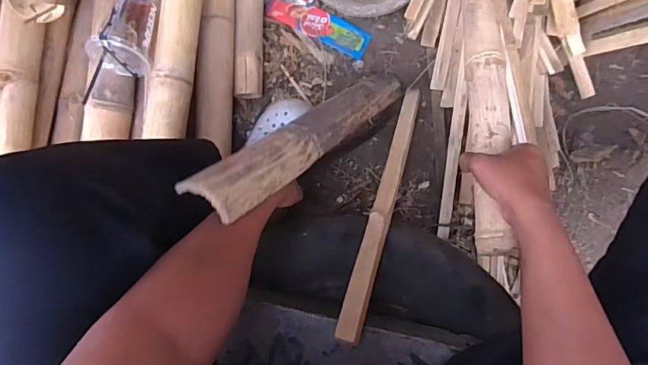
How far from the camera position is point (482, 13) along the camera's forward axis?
1.999 feet

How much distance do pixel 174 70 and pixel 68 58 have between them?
0.811 feet

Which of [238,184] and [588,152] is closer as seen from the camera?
[238,184]

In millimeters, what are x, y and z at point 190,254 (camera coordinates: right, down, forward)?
(-114, 61, 391)

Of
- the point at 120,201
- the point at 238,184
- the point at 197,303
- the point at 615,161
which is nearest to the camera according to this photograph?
the point at 197,303

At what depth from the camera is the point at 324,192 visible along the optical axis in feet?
2.756

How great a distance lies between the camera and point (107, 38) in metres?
0.659

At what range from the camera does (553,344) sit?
1.318 ft

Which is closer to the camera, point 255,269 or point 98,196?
point 98,196

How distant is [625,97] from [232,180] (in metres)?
0.697

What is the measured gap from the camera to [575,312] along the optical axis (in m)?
0.402

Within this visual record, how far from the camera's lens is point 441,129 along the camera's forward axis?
2.713ft

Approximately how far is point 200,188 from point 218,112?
38.9 centimetres

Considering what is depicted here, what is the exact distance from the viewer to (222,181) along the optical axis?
1.491 feet

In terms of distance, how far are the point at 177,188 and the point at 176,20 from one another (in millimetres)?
367

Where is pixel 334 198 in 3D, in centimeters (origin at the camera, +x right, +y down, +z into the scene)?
(1.9, 3.0, 83.9)

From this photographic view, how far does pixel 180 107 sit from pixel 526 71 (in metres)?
0.563

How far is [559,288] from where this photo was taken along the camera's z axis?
41.8 cm

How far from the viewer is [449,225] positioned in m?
0.807

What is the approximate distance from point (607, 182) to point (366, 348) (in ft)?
1.746

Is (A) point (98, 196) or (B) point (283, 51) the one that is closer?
(A) point (98, 196)

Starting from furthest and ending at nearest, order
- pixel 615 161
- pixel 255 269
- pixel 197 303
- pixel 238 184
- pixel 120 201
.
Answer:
pixel 615 161 > pixel 255 269 > pixel 238 184 > pixel 120 201 > pixel 197 303

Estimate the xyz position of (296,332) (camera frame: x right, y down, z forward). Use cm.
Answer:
(-3.3, 17.8, 54.7)
